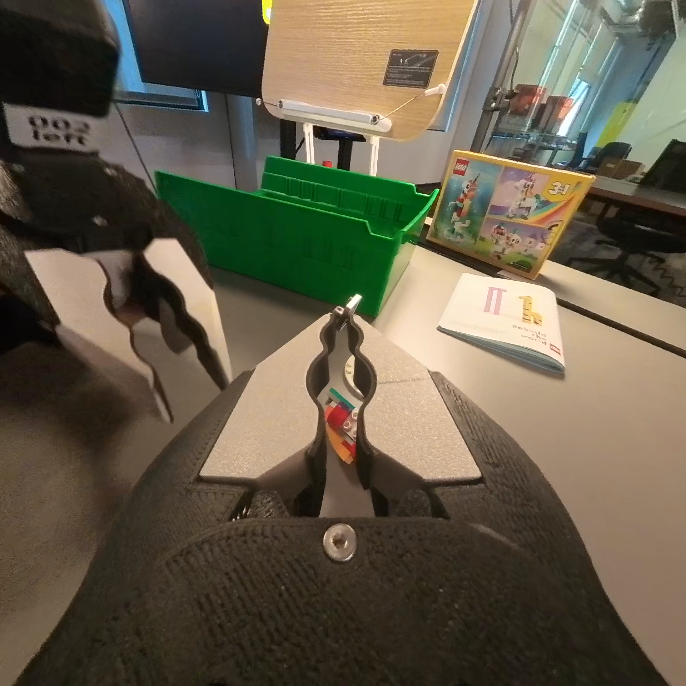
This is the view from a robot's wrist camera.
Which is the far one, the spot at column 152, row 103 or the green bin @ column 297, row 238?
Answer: Probably the spot at column 152, row 103.
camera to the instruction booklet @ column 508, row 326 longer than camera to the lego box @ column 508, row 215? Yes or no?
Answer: No
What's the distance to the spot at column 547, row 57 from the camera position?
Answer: Estimated at 172 inches.
